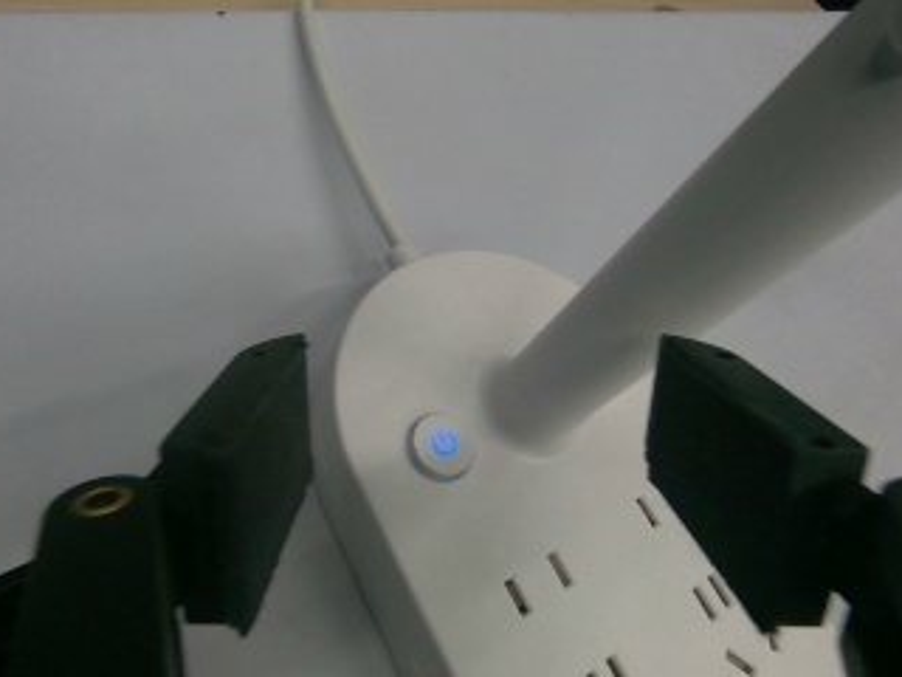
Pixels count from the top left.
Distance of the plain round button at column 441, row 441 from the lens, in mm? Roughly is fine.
approximately 141 mm
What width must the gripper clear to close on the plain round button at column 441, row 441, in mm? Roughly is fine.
approximately 15 mm
